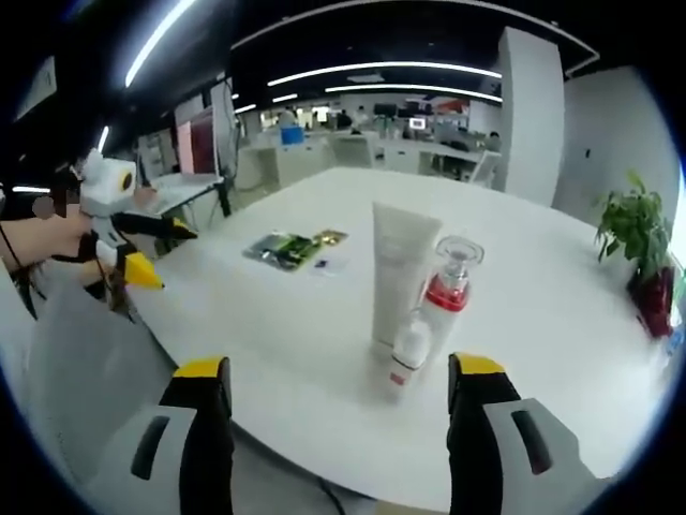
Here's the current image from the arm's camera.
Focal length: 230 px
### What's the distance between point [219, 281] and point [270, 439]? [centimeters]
32.4

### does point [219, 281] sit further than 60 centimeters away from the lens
no

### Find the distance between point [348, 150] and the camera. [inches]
79.0

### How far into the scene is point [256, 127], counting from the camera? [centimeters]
428.4

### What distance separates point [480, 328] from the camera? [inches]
11.1

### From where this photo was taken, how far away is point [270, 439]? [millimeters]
178

